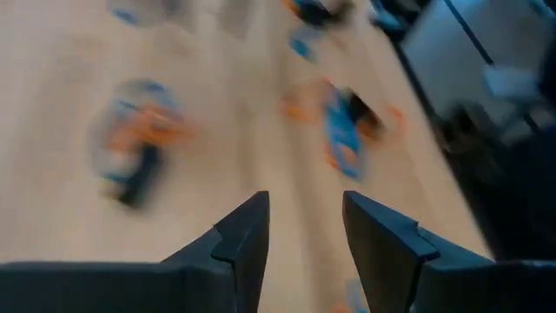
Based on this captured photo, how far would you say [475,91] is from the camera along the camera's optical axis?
1.77 m

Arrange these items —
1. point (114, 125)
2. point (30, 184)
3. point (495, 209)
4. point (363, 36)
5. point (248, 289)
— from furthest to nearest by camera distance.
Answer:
point (363, 36), point (495, 209), point (114, 125), point (30, 184), point (248, 289)

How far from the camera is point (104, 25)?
31.3 centimetres

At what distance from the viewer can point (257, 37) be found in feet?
1.17

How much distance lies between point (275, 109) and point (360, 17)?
0.24 meters

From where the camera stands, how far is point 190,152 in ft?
0.84

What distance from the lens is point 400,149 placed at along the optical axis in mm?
312

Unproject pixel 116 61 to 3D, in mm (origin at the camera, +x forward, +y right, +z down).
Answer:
(291, -171, -102)

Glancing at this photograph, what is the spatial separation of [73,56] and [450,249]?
1.167ft

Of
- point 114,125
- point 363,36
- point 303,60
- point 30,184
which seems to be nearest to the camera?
point 30,184

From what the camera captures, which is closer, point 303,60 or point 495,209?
point 495,209

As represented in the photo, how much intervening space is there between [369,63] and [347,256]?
26.0cm

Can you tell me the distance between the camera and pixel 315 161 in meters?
0.28

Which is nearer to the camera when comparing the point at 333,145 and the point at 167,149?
the point at 167,149

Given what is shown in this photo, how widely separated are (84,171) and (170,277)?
0.24 meters

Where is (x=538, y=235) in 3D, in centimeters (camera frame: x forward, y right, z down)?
(28.4, 26.3, 7.7)

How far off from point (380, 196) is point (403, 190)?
0.093 feet

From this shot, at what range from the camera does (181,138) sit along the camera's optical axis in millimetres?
262

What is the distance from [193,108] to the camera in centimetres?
28.2

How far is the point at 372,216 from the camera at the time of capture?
0.266 feet

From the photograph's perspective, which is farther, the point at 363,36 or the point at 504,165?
the point at 363,36

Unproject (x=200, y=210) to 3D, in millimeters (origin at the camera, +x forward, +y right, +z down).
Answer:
(233, -66, 43)

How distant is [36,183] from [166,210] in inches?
3.97
